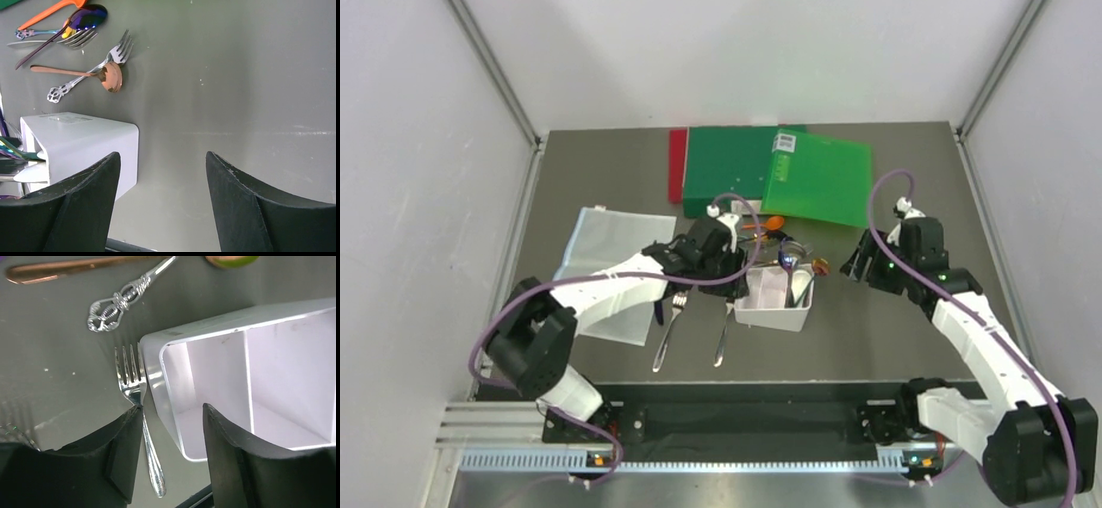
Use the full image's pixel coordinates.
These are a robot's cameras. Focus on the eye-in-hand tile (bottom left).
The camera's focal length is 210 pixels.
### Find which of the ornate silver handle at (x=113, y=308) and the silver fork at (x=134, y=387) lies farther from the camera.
The silver fork is deeper.

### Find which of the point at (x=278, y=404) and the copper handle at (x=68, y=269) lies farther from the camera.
The point at (x=278, y=404) is deeper.

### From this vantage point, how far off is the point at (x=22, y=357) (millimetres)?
About 162 mm.

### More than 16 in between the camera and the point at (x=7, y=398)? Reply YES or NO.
NO

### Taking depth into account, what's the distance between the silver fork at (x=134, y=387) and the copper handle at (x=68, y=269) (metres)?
I'd say 0.111 m.

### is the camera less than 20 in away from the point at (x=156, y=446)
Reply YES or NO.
YES

